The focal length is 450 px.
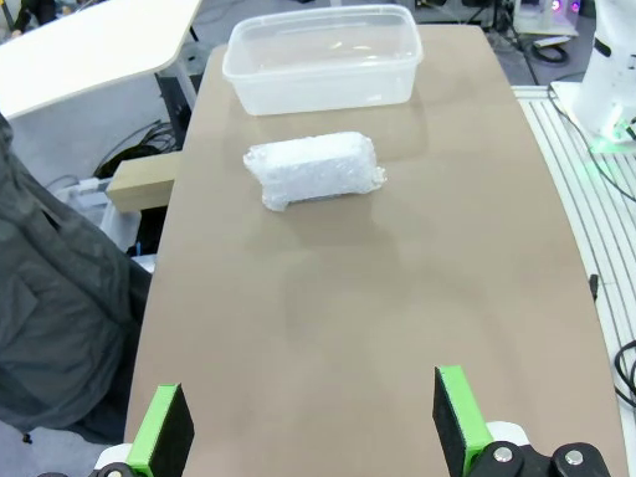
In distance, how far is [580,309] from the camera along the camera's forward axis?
1.659 ft

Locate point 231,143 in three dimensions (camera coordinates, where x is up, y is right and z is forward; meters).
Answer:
(0.162, -0.145, 0.745)

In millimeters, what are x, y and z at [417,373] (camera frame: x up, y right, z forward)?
(-152, 115, 491)

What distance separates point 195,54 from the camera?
5.731 feet

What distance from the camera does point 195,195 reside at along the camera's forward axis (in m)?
0.687

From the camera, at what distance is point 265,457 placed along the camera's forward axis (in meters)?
0.455

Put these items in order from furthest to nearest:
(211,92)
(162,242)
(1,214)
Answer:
(211,92) → (162,242) → (1,214)

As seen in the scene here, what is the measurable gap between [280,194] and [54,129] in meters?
2.542

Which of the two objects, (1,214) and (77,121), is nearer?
(1,214)

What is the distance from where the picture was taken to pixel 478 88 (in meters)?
0.758

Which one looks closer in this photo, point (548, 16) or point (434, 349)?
point (434, 349)

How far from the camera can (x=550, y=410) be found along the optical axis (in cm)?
44.2

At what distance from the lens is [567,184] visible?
783 millimetres

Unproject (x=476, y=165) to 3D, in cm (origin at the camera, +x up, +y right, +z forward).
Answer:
(11.2, 24.1, 65.6)

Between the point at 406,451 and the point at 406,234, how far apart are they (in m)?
0.283

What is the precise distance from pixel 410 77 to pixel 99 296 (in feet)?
1.953

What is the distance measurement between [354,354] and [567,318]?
0.895ft

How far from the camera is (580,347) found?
0.478 m

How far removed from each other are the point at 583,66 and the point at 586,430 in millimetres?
2479

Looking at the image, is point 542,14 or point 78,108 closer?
point 542,14

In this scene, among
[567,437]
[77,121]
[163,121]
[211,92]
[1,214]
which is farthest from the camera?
[77,121]

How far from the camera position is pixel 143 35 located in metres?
1.065

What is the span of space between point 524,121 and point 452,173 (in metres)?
0.192
